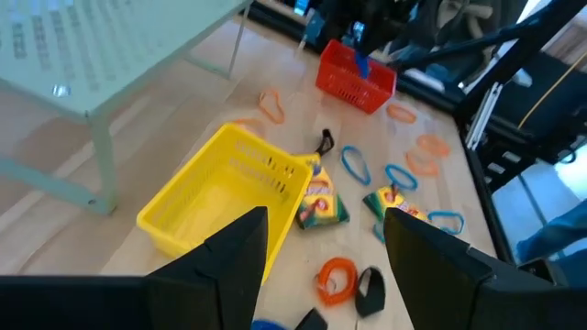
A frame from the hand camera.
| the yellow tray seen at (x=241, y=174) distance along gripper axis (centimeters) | 25 |
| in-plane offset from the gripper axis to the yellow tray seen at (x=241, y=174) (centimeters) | 8 left; 8 down |
